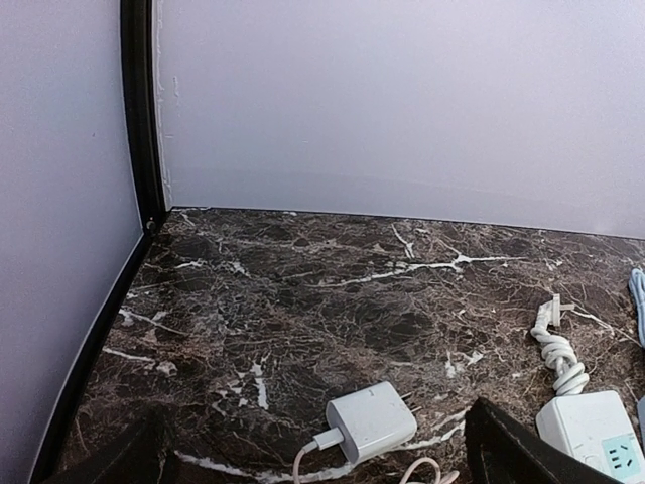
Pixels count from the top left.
Calculate the distance from the spot at pixel (334, 326) to the white charger seen at (369, 420). Report lengths in inches. Tell me briefly. Answer: Roughly 4.2 inches.
Quick check: how far is the spot at pixel (467, 368) from the spot at pixel (218, 342), in inches? Tell me briefly. Answer: Somewhere around 7.9 inches.
delta depth the spot at pixel (368, 295) vs the white charger seen at (369, 420), in inches? Tell me briefly. Answer: Around 5.2 inches deeper.
Quick one: depth of the spot at pixel (294, 215), in inches? Tell me briefly. Answer: About 16.8 inches from the camera.
